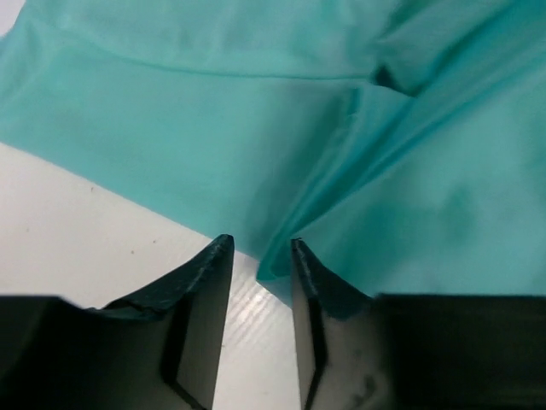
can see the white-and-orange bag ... no
measured depth of the spot at pixel <137, 260> ... 8 in
the spot at pixel <223, 202> range from camera ... 7 in
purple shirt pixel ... not visible
the mint shirt near <256, 129> z distance from camera ... 7 in
